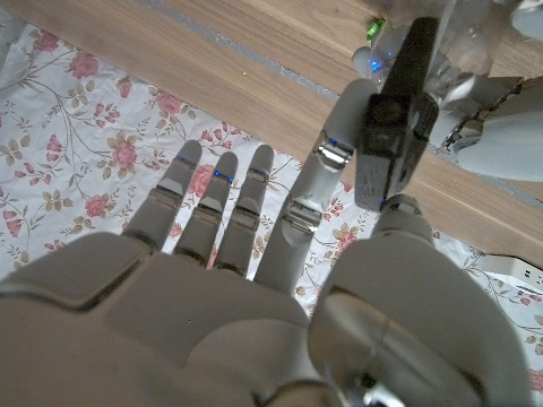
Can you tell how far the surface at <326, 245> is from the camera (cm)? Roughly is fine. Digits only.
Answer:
64
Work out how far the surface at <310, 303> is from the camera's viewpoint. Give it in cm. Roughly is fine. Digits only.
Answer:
63
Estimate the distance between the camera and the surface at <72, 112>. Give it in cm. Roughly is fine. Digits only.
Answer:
54
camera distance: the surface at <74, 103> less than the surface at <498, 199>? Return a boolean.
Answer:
false
